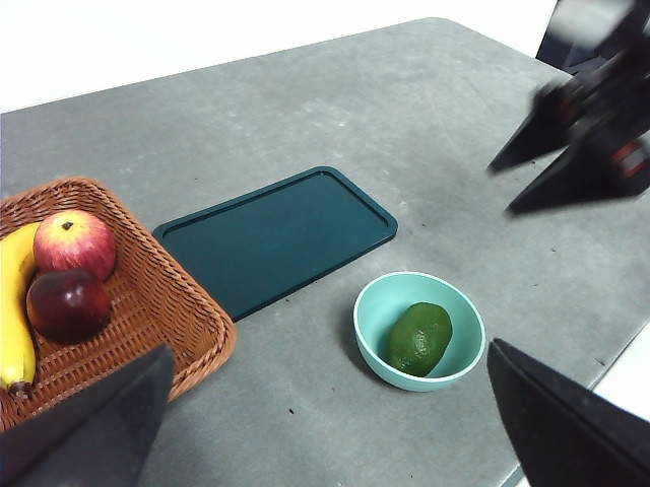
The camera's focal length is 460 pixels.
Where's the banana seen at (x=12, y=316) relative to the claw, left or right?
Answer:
left
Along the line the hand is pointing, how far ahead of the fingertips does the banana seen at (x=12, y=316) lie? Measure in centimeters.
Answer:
23.8
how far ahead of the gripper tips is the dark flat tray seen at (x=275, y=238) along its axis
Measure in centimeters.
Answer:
40.7
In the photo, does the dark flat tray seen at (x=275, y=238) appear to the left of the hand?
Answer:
Yes.
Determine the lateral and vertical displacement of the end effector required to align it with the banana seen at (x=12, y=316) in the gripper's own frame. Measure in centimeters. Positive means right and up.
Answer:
(-27.0, -12.2)
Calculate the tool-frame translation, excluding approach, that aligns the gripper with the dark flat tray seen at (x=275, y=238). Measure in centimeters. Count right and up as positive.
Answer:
(-6.8, -11.4)
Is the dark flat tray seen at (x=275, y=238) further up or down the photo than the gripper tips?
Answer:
Up.
